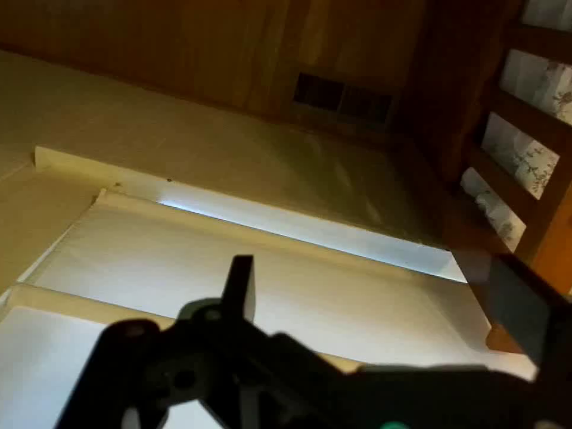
Q1. What distance is the point at (547, 225) from the camera at?
A. 10 inches
B. 5 inches
C. 21 inches
A1. C

Q2. What distance is the point at (201, 86) from the camera at?
A. 85 inches
B. 52 inches
C. 31 inches
A2. B

Q3. What distance is the point at (141, 84) from the camera at?
A. 52 inches
B. 84 inches
A3. A

Q4. What distance is the point at (452, 92) from the camera at?
A. 102 inches
B. 36 inches
C. 61 inches
A4. B

Q5. What distance is the point at (430, 335) from the camera at?
A. 6 inches
B. 49 inches
C. 24 inches
D. 11 inches
A5. C

Q6. What distance is the point at (70, 109) from the camera at?
A. 22 inches
B. 73 inches
C. 131 inches
D. 40 inches
A6. D

Q7. From this vantage point, how far off is the point at (370, 402)?
A. 8 inches
B. 3 inches
C. 13 inches
D. 5 inches
A7. B

